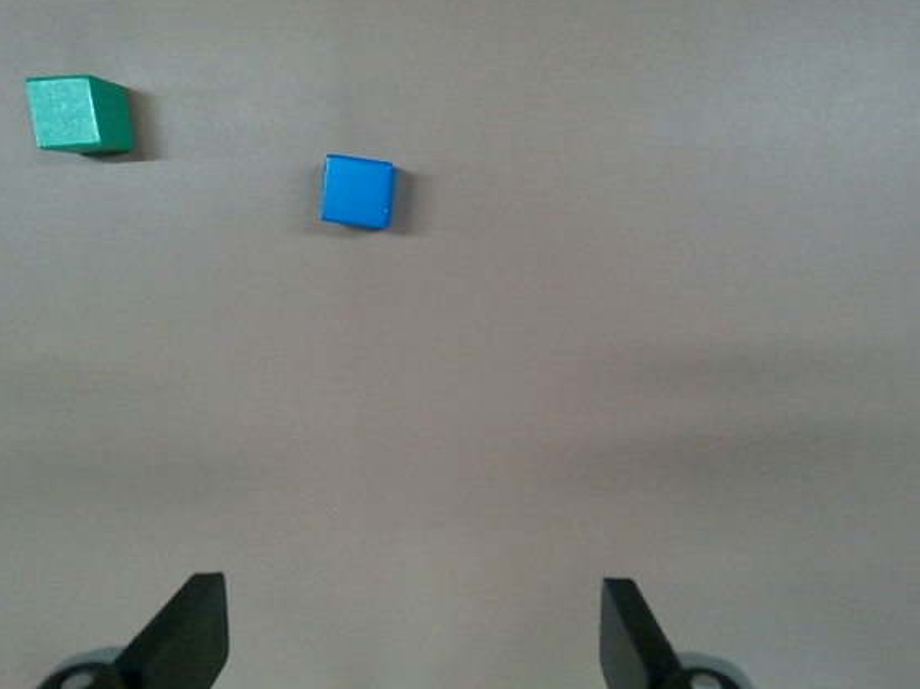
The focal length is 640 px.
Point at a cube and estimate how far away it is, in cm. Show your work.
Location: (79, 112)
Opposite edges: (78, 74), (82, 152)
Size in the image = sqrt((82 - 78)^2 + (152 - 74)^2) = 78 px
Physical size ≈ 5.4 cm
Depth = focal length * physical size / size in the image = 640 * 5.4 / 78 = 44.3 cm
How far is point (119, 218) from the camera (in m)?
0.54
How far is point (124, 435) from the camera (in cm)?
58.0
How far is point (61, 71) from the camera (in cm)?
50.8
